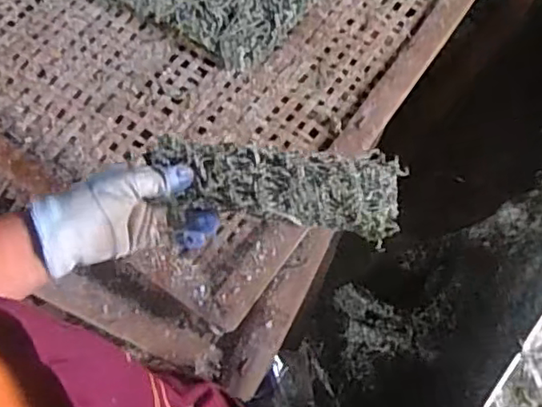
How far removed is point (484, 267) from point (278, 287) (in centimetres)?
95.4

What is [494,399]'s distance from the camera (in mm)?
536

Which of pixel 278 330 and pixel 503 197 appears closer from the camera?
pixel 278 330

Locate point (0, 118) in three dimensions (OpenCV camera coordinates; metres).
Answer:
(-0.336, -0.105, 0.780)

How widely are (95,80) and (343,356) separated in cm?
83.6

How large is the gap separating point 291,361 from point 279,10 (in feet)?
2.76

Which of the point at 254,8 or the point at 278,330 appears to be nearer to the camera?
the point at 278,330

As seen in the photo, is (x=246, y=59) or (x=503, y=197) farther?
(x=503, y=197)

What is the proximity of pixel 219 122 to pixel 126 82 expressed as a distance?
136 mm

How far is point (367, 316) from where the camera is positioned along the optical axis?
4.449 ft

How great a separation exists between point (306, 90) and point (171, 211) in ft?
0.92

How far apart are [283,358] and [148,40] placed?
817 millimetres

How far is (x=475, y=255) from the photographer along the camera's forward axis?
1.49 m

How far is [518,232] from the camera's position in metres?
1.55

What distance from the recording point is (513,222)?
1565 millimetres

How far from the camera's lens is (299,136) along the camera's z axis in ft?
2.36

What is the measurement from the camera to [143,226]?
561mm

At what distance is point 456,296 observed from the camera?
1.42 meters

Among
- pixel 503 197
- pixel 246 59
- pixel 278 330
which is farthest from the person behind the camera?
pixel 503 197

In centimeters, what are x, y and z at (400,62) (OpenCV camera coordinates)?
(15.7, -17.1, 74.4)

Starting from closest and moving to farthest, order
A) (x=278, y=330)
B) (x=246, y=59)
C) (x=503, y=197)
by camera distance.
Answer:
(x=278, y=330)
(x=246, y=59)
(x=503, y=197)

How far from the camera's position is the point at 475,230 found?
1541 millimetres

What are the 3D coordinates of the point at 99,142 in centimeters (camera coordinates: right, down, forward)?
(-20.4, -7.3, 74.4)
